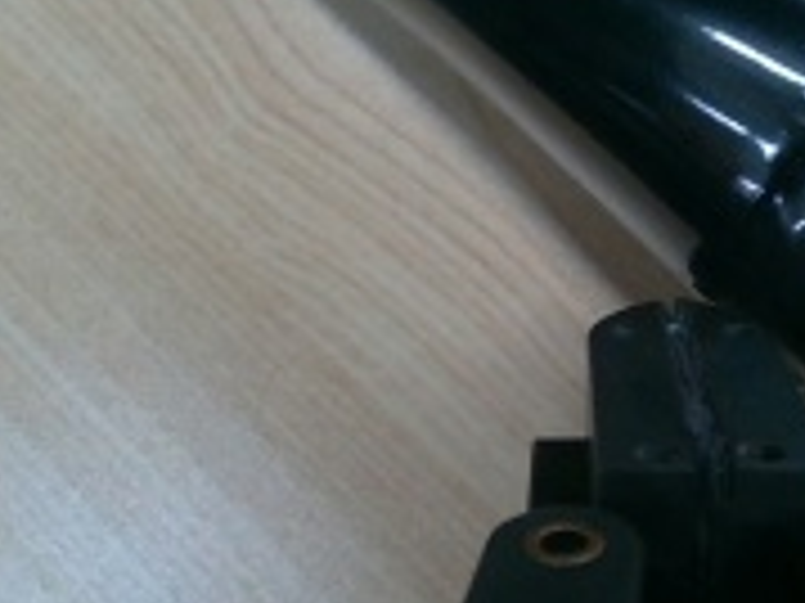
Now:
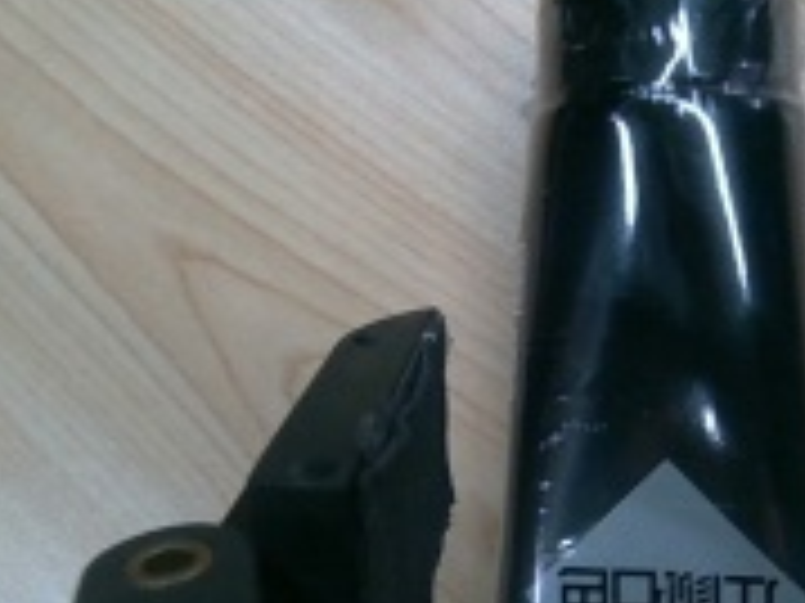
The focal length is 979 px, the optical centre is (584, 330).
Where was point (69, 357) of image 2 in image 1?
out of view
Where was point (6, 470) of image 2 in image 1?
out of view
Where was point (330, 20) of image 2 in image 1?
out of view
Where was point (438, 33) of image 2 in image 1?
out of view
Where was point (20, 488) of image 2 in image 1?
out of view
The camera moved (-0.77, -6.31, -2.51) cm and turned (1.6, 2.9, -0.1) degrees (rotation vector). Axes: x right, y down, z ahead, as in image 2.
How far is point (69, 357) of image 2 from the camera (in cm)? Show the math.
Match in image 1: out of view, so can't triangulate
Depth by eye ≈ 16.6 cm
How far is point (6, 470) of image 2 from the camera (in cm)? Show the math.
Match in image 1: out of view, so can't triangulate
Depth by eye ≈ 16.4 cm
